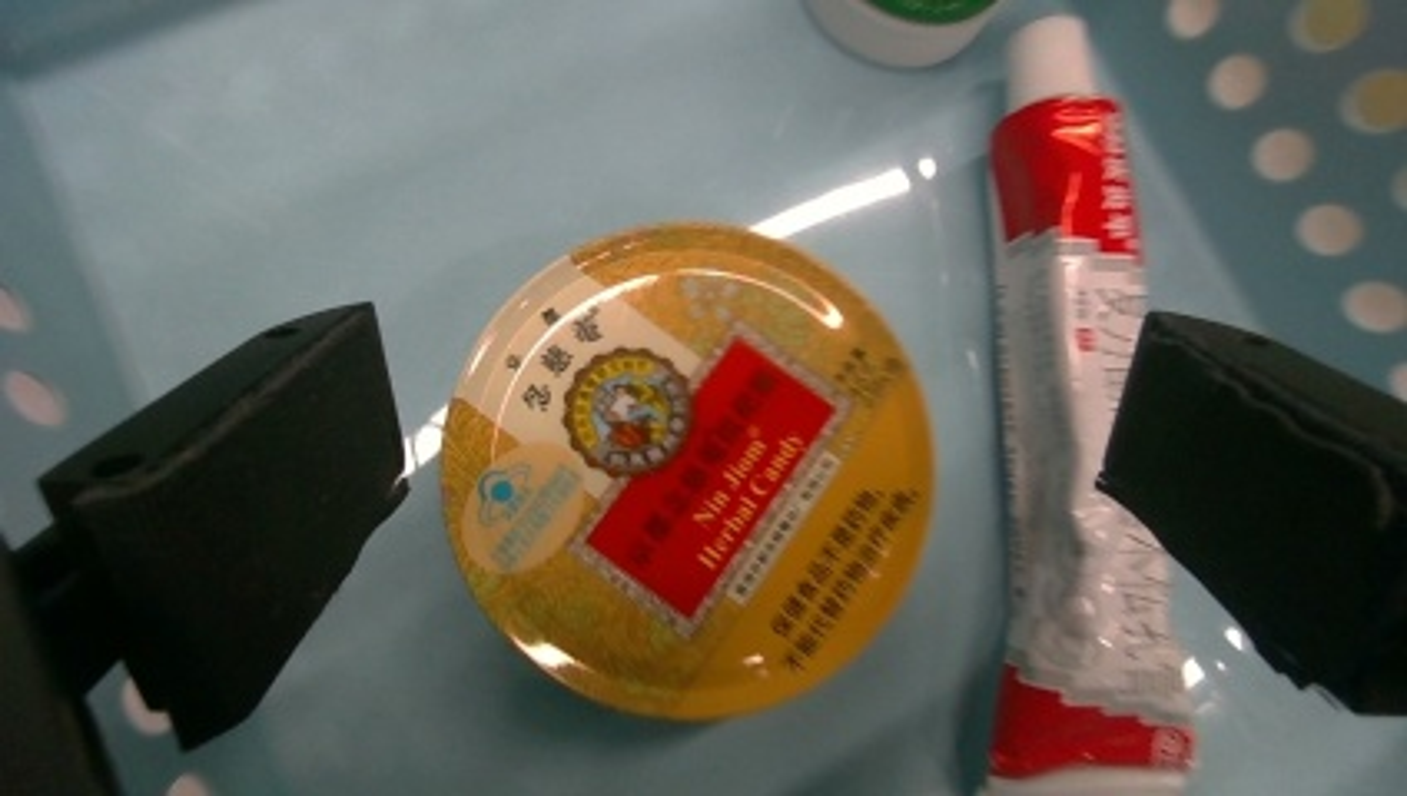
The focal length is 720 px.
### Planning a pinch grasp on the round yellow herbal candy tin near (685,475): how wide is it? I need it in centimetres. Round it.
About 7 cm.

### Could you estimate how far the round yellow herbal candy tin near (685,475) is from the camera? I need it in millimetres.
About 101 mm.

